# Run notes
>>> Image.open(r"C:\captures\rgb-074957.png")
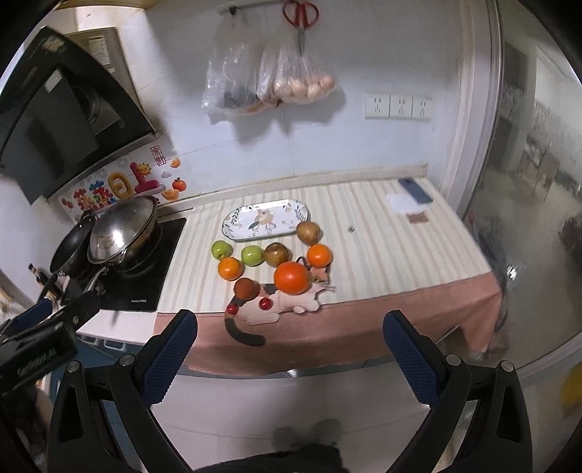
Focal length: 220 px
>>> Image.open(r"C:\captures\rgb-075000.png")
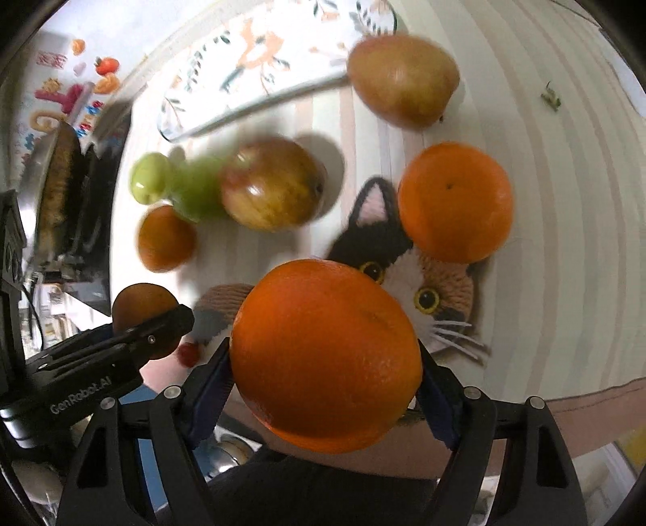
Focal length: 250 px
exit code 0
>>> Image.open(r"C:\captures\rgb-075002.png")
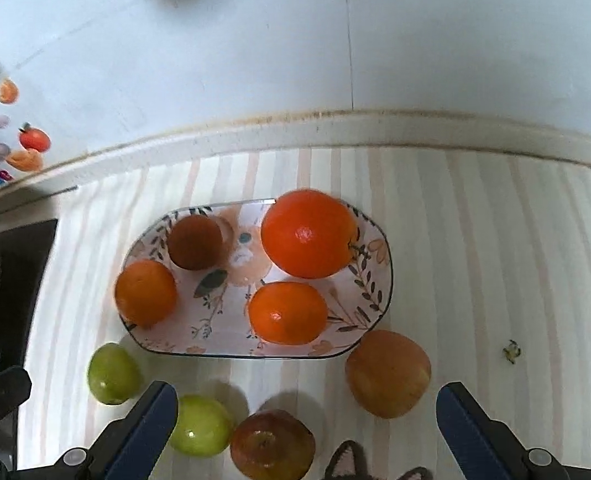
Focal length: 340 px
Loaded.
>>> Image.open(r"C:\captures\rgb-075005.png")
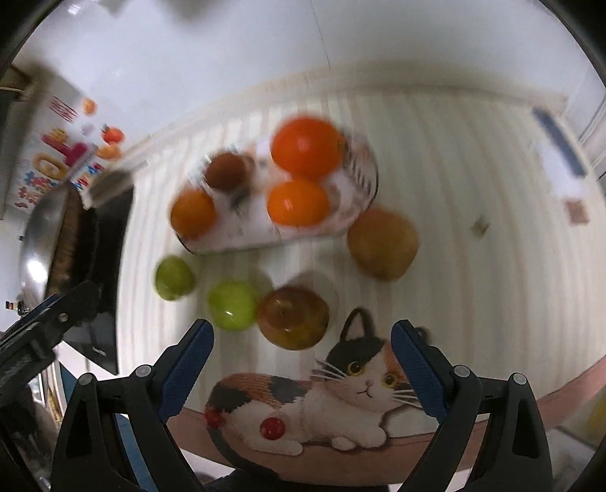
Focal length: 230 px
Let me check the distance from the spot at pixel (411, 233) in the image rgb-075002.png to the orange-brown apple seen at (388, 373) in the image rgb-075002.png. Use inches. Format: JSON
{"estimate_in": 6.3}
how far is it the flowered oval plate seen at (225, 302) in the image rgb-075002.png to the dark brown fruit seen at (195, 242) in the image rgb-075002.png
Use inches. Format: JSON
{"estimate_in": 2.6}
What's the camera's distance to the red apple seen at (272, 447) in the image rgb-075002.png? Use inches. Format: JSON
{"estimate_in": 8.2}
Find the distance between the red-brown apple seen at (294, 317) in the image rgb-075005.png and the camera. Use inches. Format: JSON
{"estimate_in": 7.6}
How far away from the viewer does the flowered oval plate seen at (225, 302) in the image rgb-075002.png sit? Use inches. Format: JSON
{"estimate_in": 12.6}
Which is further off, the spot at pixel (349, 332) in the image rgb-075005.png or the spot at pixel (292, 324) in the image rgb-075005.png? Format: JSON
{"estimate": "spot at pixel (349, 332) in the image rgb-075005.png"}
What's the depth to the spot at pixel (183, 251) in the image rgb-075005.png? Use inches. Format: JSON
{"estimate_in": 12.3}
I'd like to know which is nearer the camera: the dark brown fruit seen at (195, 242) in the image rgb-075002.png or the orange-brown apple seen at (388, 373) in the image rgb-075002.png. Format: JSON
{"estimate": "orange-brown apple"}
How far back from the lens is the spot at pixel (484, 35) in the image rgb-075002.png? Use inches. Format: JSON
{"estimate_in": 9.9}
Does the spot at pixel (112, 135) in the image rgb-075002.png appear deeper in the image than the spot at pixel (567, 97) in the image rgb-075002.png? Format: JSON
{"estimate": true}
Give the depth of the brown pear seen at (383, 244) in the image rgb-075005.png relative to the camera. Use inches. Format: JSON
{"estimate_in": 7.1}
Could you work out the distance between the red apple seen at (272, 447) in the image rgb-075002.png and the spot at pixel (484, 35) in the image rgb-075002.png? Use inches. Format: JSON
{"estimate_in": 16.0}
